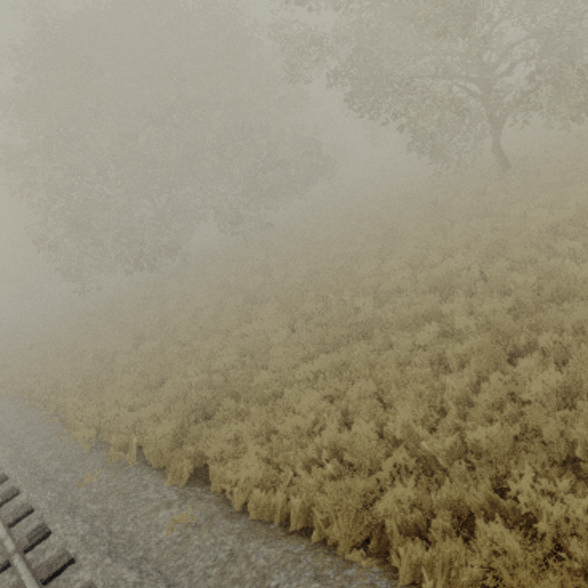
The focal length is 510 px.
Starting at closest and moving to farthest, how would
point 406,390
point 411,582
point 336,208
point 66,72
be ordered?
point 411,582 → point 406,390 → point 66,72 → point 336,208

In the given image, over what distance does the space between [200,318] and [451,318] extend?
1060 centimetres

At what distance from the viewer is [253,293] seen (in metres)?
18.8

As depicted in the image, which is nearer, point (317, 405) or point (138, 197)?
point (317, 405)

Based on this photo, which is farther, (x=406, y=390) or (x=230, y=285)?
(x=230, y=285)

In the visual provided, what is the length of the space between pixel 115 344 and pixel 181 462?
12870 mm

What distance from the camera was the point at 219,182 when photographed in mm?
31464

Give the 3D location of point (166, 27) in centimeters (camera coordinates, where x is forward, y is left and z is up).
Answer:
(2788, 712, 1505)

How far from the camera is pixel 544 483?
16.3 ft

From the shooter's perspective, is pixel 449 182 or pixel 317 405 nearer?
pixel 317 405

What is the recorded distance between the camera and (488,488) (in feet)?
18.5

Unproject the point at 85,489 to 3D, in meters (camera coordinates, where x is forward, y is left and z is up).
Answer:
(9.55, 3.52, -3.27)

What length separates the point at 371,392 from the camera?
8.63 m

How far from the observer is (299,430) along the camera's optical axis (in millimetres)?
8324

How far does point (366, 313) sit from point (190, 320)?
9.19 metres

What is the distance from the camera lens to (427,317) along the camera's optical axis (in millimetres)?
10779

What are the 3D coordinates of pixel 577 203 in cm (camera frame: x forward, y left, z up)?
(1270, -748, 239)

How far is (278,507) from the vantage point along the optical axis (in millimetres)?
6748

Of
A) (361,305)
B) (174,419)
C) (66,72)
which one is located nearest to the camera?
(174,419)

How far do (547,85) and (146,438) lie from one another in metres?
15.0

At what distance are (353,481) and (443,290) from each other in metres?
6.27

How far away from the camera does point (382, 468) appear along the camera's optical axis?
6.57 meters
